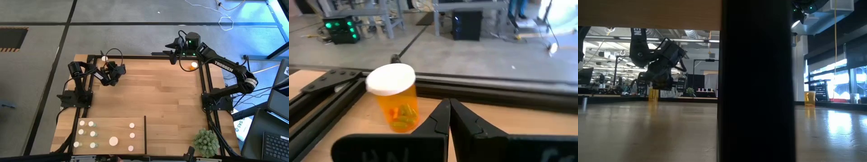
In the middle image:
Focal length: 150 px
Q1. Given the gripper's current pointing direction, how far ahead of the fingertips is the orange medicine bottle located at (395,101)?
A1. about 27 mm

Q2. Sideways, where's the orange medicine bottle located at (395,101) compared to the fingertips?
A2. 47 mm to the left

